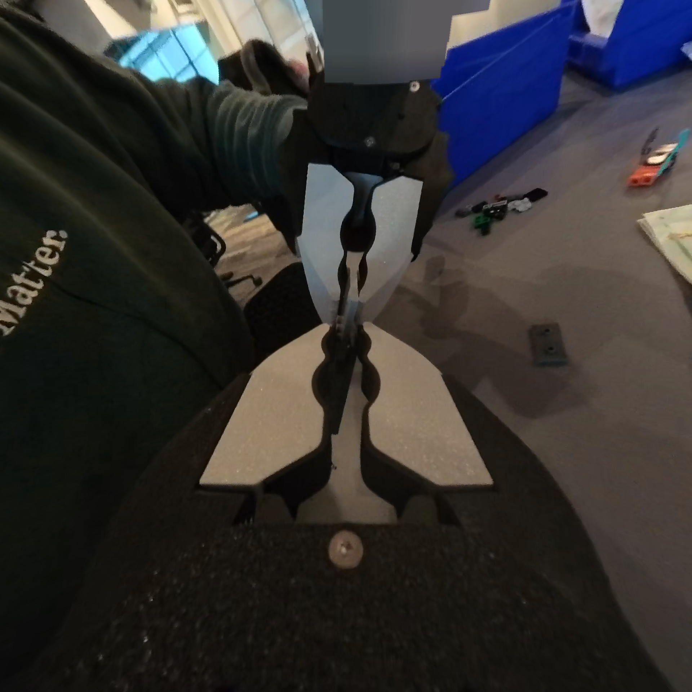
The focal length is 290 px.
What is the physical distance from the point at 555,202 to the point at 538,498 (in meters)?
0.333

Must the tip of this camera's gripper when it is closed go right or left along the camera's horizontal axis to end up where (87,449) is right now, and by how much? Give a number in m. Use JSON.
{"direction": "left", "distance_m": 0.152}

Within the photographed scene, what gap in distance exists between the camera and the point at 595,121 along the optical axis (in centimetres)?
34.8

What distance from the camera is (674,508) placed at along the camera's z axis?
0.419 ft

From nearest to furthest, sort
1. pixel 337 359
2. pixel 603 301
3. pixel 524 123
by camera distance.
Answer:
pixel 337 359 < pixel 603 301 < pixel 524 123

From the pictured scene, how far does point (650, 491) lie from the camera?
134 millimetres

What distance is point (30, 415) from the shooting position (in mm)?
156

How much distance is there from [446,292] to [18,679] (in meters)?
0.362

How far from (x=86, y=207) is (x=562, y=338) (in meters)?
0.354

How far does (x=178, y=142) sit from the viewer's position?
306 mm

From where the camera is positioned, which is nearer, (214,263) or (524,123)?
(524,123)

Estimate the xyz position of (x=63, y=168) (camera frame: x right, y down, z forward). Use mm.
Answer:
(-212, -133, 218)

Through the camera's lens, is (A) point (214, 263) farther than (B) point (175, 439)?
Yes

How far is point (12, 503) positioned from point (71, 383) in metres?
0.063

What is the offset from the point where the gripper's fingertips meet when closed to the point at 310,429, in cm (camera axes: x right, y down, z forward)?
(-1.0, 3.0, -6.8)

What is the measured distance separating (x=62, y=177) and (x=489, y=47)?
0.571 m

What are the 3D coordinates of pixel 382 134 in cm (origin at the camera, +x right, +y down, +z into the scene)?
(2.0, -11.5, 15.8)

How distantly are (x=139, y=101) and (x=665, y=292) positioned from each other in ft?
1.524

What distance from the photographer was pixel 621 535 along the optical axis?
13.0cm

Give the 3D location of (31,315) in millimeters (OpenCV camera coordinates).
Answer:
(-182, -18, 168)

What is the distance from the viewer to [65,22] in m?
3.407

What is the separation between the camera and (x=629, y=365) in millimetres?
170

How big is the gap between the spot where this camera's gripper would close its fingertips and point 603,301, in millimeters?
190

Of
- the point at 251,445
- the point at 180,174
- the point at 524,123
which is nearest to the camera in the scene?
the point at 251,445

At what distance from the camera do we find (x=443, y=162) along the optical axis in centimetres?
16.1

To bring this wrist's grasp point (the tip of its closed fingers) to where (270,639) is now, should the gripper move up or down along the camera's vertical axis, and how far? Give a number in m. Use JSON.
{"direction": "down", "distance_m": 0.049}
